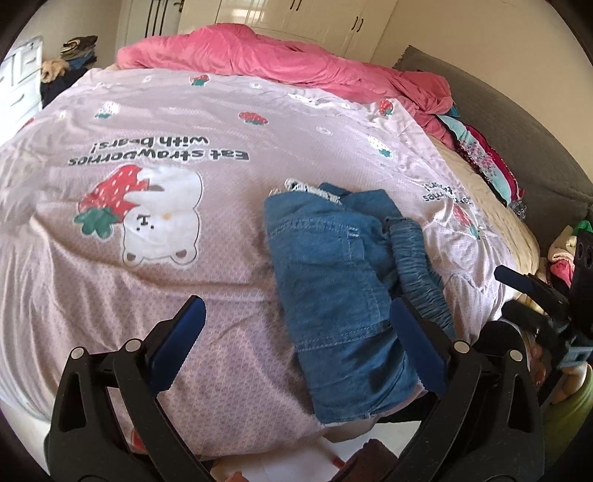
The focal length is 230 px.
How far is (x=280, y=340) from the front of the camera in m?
0.157

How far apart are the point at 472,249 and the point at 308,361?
366 millimetres

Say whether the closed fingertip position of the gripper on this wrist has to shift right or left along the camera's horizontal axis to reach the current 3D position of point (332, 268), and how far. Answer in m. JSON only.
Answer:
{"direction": "right", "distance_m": 0.026}

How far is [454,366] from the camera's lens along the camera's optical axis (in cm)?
5.4

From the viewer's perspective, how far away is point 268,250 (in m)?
0.205

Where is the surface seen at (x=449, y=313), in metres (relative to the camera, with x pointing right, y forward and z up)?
(0.122, 0.143, -0.061)

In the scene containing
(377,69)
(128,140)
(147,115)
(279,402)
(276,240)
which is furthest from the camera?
(377,69)

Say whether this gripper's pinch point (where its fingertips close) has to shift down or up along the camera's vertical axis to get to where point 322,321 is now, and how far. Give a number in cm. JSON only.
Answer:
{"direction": "down", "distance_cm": 2.1}

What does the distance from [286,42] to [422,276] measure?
1.606m

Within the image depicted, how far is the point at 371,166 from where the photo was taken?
40.1 centimetres

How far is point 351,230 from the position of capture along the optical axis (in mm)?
192

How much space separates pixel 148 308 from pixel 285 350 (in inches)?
4.19

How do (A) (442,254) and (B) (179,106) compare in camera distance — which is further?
(B) (179,106)

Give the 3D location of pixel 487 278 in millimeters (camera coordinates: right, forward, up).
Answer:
(331, 287, -74)

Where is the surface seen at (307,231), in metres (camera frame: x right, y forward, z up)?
(0.009, 0.177, 0.003)

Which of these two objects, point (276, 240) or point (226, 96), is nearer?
point (276, 240)

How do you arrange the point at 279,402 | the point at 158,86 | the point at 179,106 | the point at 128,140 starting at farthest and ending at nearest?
the point at 158,86 > the point at 179,106 > the point at 128,140 > the point at 279,402

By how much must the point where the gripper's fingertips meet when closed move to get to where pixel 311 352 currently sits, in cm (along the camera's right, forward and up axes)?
(1.0, 0.5, -4.2)

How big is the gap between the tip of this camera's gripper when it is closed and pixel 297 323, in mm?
29

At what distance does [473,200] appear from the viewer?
49.7 cm

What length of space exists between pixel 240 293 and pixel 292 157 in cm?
23.3

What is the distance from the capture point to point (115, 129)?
0.245 metres

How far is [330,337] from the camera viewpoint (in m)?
0.135

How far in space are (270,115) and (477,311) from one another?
1.672 feet

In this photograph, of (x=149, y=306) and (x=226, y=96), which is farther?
(x=226, y=96)

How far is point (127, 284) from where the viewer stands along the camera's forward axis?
0.443ft

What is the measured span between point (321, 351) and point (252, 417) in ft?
0.241
